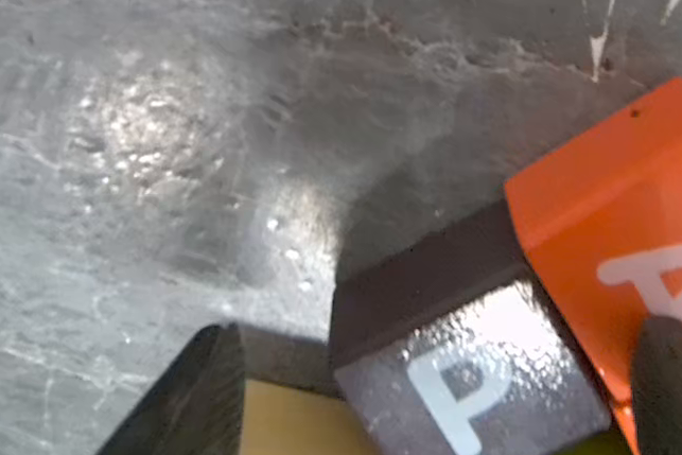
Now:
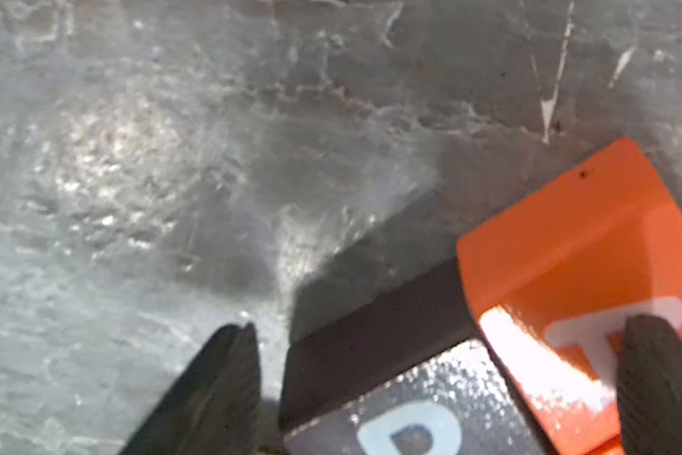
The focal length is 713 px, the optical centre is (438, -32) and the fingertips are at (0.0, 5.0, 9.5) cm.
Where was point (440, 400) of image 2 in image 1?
[490, 338]
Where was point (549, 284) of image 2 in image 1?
[601, 224]
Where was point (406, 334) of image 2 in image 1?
[454, 274]
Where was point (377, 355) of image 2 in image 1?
[425, 294]
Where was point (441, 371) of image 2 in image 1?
[491, 310]
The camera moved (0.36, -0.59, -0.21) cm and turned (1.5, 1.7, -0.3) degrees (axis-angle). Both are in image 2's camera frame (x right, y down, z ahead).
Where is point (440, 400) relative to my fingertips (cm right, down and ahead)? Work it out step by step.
Match in image 1: (490, 338)
Lens distortion: small
Without the rotation = (490, 338) rotated by (-1.5, -1.7, 0.3) degrees = (467, 362)
Parallax in y = 362 − 400 = -38 px
Pixels from centre = 362 − (-32) = 394 px
Depth = (focal length × move down − pixels from centre × move ahead) ÷ parallax = (713 × (-0.59) − 394 × (-0.21)) ÷ (-38) = (-420.67 − (-82.74)) ÷ (-38) = -337.93 ÷ (-38) = 8.9 cm
Right of the camera ≈ 0.0 cm
Down from the camera ≈ 5.1 cm
From the fingertips = (right, down, depth) − fingertips = (0.0, 5.1, 8.9) − (0.0, 5.0, 9.5) = (0.0, 0.1, -0.6) cm
Is that point where the fingertips would close? yes
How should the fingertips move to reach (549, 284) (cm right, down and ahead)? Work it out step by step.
Match in image 1: (601, 224)
Lens distortion: small, but non-square pixels can throw off triangulation
Depth by eye ≈ 9.3 cm
Right of the camera ≈ 1.5 cm
Down from the camera ≈ 3.9 cm
From the fingertips = (right, down, depth) − fingertips = (1.5, 3.9, 9.3) − (0.0, 5.0, 9.5) = (1.5, -1.1, -0.2) cm
Is that point where the fingertips would close? maybe
